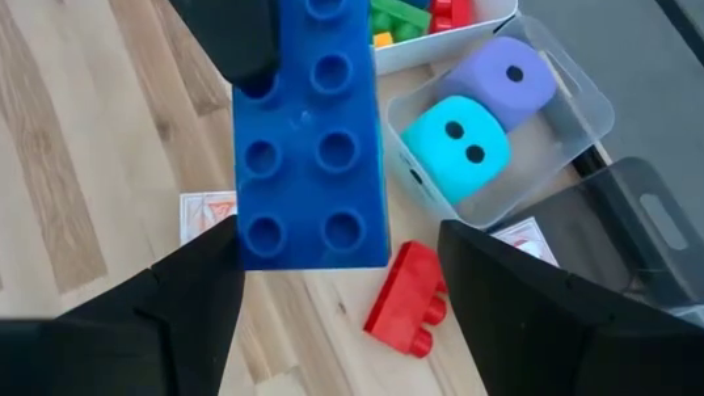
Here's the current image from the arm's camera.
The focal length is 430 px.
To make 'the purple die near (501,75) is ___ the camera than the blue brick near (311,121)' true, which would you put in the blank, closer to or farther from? farther from
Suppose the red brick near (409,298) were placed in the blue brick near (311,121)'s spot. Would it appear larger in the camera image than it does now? yes
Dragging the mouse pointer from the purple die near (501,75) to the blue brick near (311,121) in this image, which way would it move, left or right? left
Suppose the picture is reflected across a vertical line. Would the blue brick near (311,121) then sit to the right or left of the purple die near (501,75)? right
